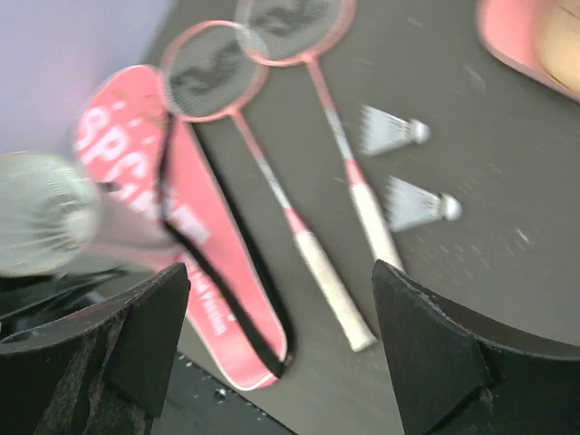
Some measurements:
the white shuttlecock @ <387, 131> less than 60 cm from the end effector fingertips
Reply YES or NO.
YES
